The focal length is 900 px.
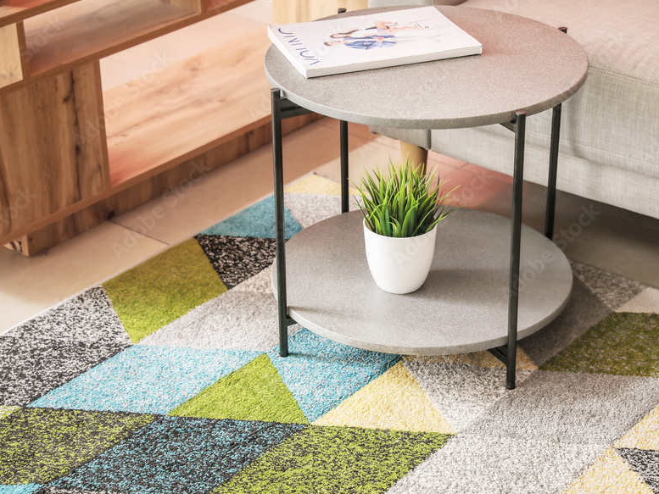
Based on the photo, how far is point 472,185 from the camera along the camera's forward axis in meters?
2.04

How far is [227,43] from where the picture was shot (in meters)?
2.47

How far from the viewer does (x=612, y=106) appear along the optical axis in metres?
1.58

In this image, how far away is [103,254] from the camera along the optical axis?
1.84 m

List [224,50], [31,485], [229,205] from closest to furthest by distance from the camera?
[31,485], [229,205], [224,50]

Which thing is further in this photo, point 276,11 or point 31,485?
point 276,11

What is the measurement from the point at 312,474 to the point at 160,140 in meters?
1.02

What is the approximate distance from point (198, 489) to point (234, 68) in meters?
1.37

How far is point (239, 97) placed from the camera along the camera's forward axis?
7.33 ft

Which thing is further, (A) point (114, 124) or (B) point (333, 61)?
(A) point (114, 124)

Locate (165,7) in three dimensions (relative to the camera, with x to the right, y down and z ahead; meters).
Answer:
(-0.34, -0.50, 1.90)

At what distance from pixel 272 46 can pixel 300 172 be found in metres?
0.69

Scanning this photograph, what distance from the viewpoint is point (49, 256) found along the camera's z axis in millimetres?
1834

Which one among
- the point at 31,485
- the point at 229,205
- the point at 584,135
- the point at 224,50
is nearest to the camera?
the point at 31,485

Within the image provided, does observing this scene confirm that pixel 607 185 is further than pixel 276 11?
No

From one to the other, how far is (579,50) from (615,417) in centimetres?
58

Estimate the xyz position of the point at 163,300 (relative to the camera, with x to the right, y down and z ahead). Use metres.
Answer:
(-0.31, 0.10, 1.67)

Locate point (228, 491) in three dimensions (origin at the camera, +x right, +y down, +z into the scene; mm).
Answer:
(-138, 335, 1243)

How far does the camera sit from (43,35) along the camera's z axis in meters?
1.74

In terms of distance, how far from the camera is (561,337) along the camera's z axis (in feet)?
5.08

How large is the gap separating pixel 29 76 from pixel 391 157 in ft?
2.96

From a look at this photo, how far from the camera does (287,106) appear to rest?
53.2 inches

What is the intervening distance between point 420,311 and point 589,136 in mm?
477
